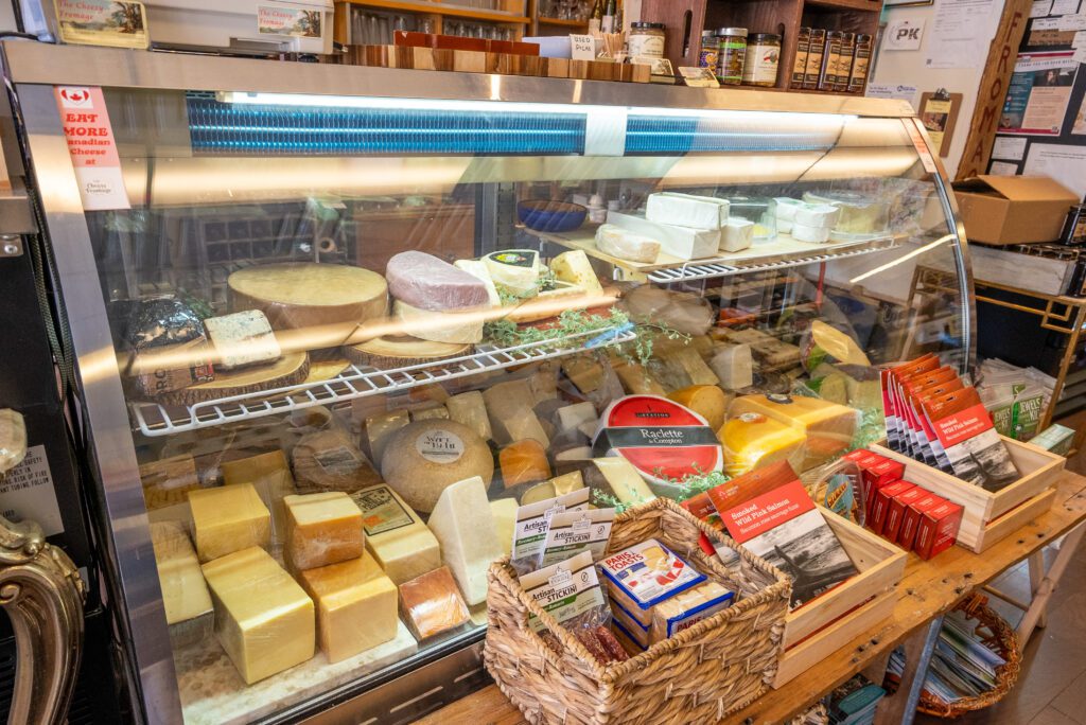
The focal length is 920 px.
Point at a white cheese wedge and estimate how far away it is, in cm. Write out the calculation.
Location: (466, 535)
Edges: (459, 481), (475, 603)
Span in pixels = sqrt((475 - 459)**2 + (603 - 481)**2) = 123 px
Real span ~ 15.8 cm
Depth = focal length * real span / span in pixels = 920 * 15.8 / 123 = 118.2 cm
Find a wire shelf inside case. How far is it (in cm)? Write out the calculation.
Location: (361, 384)
Edges: (135, 423), (634, 336)
Span in pixels = sqrt((634 - 135)**2 + (423 - 336)**2) = 507 px
Real span ~ 59.0 cm
Depth = focal length * real span / span in pixels = 920 * 59.0 / 507 = 107.1 cm
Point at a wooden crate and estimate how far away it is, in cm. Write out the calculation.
Location: (988, 504)
Edges: (871, 449), (1051, 493)
Span in pixels = sqrt((1051 - 871)**2 + (493 - 449)**2) = 185 px
Real span ~ 29.4 cm
Depth = focal length * real span / span in pixels = 920 * 29.4 / 185 = 146.2 cm
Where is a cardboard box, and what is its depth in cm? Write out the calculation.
Location: (1013, 209)
Edges: (958, 208), (1079, 201)
Span in pixels = sqrt((1079 - 958)**2 + (208 - 201)**2) = 121 px
Real span ~ 34.2 cm
Depth = focal length * real span / span in pixels = 920 * 34.2 / 121 = 260.0 cm
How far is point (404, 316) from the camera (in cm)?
117.4
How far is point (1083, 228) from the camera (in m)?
2.612
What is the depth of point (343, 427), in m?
1.252
